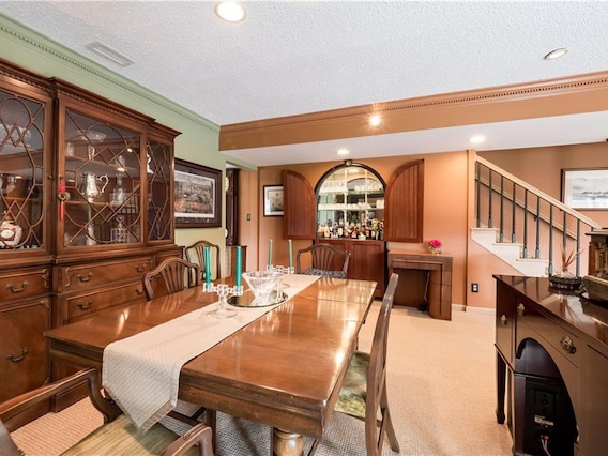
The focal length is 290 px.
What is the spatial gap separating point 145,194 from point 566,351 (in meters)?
2.84

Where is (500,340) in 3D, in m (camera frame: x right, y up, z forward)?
(1.17, -0.68, 1.76)

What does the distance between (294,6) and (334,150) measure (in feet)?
7.61

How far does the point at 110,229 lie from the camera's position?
7.45 ft

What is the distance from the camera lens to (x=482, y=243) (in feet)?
13.0

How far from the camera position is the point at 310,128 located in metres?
3.50

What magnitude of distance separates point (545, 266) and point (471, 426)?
280cm

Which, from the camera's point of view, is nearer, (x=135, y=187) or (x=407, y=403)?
(x=407, y=403)

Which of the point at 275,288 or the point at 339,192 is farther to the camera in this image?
the point at 339,192

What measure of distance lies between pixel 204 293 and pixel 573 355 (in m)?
1.77

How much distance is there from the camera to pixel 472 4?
173 cm

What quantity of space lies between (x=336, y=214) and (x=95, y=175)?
11.5 feet

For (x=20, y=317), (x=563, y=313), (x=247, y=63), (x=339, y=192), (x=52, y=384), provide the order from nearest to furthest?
(x=52, y=384) < (x=563, y=313) < (x=20, y=317) < (x=247, y=63) < (x=339, y=192)

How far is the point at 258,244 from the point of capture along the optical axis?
17.4ft

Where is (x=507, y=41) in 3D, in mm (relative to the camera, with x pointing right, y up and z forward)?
(1426, 1311, 2071)

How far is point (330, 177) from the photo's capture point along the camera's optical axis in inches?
189

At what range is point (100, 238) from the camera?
2.17 metres

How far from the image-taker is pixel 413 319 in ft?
12.4

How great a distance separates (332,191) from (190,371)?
419cm

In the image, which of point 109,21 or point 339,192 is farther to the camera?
point 339,192

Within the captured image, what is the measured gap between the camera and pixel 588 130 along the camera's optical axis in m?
3.08

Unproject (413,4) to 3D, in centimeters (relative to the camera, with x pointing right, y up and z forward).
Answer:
(64, 131, 171)

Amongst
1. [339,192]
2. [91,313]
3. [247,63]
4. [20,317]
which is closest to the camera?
[20,317]
